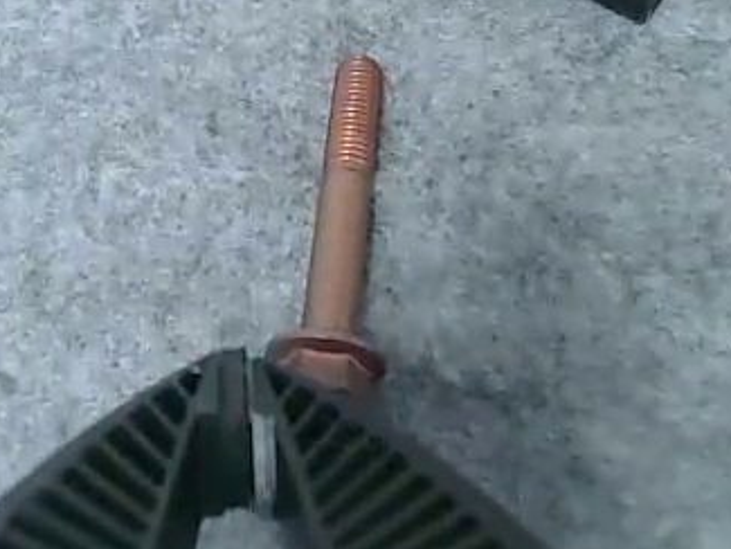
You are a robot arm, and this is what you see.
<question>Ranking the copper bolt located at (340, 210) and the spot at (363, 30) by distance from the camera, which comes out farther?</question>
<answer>Between the copper bolt located at (340, 210) and the spot at (363, 30), the greater distance from the camera belongs to the spot at (363, 30).</answer>
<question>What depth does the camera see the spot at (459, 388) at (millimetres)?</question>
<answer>The range from the camera to the spot at (459, 388) is 185 mm.</answer>
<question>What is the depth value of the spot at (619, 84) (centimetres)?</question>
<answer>The spot at (619, 84) lies at roughly 21.5 cm from the camera.</answer>
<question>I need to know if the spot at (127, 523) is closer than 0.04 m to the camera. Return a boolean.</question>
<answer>false</answer>
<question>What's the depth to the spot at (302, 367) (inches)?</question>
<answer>The distance between the lens and the spot at (302, 367) is 6.6 in.</answer>
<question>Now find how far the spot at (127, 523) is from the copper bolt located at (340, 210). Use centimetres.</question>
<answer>Measured point to point, the copper bolt located at (340, 210) and the spot at (127, 523) are 9.7 cm apart.</answer>
